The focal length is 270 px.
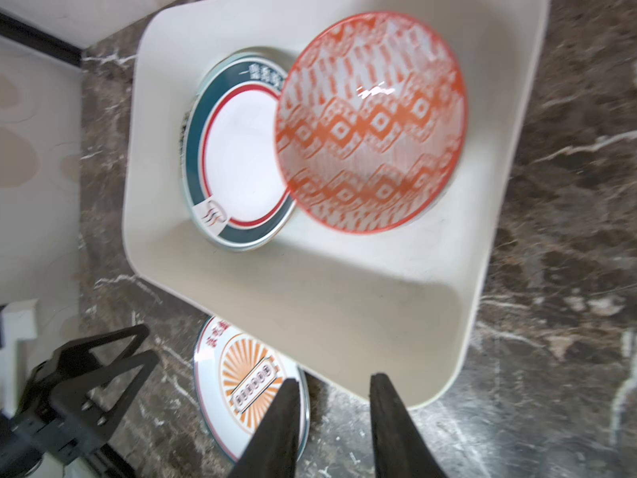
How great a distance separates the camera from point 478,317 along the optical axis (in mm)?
199

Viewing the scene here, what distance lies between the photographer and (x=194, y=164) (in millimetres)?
334

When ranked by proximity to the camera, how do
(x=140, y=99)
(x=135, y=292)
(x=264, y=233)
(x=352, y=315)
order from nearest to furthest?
(x=352, y=315) → (x=264, y=233) → (x=140, y=99) → (x=135, y=292)

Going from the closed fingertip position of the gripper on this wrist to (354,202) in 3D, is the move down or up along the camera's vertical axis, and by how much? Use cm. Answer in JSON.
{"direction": "up", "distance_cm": 7.4}

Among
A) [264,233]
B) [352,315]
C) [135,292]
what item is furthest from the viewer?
[135,292]

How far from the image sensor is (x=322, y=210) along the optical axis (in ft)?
0.61

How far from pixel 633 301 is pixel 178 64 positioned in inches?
17.80

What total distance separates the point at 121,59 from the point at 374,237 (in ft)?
1.75

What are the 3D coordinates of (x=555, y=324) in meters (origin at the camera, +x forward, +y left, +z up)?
(0.174, -0.164, -0.055)

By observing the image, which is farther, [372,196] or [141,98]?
[141,98]

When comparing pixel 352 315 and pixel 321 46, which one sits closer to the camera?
pixel 321 46

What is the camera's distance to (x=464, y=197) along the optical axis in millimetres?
199

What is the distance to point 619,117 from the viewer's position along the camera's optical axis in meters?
0.15

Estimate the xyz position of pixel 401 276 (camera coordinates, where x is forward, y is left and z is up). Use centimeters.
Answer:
(22.7, -7.2, -3.0)

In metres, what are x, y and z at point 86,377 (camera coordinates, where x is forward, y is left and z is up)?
(0.263, 0.213, -0.120)

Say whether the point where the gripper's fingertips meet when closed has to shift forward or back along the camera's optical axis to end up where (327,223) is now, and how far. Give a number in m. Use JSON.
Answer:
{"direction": "forward", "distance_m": 0.084}

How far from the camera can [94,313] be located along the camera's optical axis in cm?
55.7

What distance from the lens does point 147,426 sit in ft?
1.52

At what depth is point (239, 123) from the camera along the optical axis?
1.027ft

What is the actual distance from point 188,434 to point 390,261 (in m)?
0.39

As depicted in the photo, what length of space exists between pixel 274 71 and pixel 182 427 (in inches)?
18.27

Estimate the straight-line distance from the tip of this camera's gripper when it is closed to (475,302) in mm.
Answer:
88

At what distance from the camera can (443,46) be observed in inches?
5.09

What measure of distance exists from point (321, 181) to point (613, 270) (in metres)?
0.20

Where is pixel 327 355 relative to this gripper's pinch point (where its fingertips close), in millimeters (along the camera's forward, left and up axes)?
(112, -2, -34)

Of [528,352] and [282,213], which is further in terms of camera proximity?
[282,213]
